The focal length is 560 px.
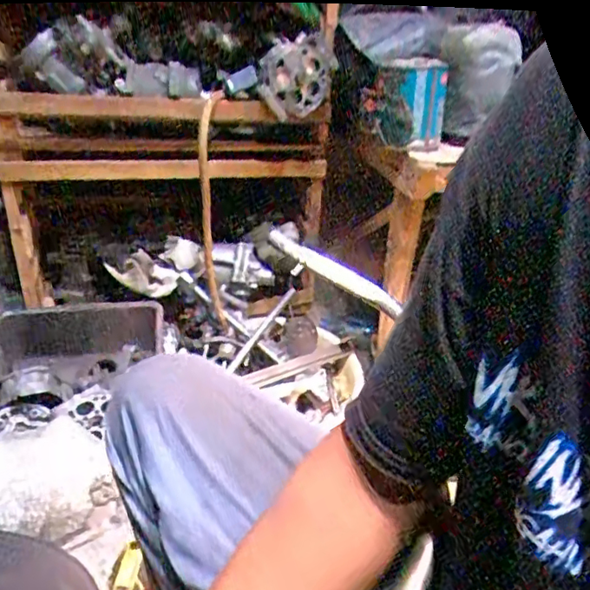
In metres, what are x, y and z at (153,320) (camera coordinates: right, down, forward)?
(-0.278, 0.050, 1.099)

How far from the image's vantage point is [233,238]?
1.158 metres

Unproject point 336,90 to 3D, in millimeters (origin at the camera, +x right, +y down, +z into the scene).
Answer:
(76, -377, 1036)

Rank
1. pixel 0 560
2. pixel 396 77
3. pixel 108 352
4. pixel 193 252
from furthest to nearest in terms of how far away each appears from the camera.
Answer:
pixel 193 252
pixel 108 352
pixel 396 77
pixel 0 560

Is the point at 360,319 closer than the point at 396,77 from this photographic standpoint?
No

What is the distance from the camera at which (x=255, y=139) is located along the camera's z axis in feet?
3.342

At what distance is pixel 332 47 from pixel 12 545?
3.021 ft

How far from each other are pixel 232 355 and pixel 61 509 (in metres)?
0.406

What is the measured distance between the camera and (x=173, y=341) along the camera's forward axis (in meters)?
1.118

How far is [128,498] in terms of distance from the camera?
47.9cm

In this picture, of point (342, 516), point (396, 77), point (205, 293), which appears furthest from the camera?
point (205, 293)

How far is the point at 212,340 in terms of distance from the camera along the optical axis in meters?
1.067

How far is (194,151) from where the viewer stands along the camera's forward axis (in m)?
1.085

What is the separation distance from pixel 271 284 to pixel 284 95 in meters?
0.396

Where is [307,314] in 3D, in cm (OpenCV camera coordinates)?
(2.8, 4.3, 123.3)

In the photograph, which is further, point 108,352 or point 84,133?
point 108,352

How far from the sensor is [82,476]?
0.772 m

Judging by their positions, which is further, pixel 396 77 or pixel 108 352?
pixel 108 352

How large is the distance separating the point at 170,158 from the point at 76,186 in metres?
0.194

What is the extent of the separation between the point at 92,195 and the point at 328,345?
0.546 metres

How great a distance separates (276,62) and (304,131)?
126 millimetres

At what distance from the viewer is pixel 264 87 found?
989 mm

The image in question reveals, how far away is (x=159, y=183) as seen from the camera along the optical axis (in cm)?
107.6
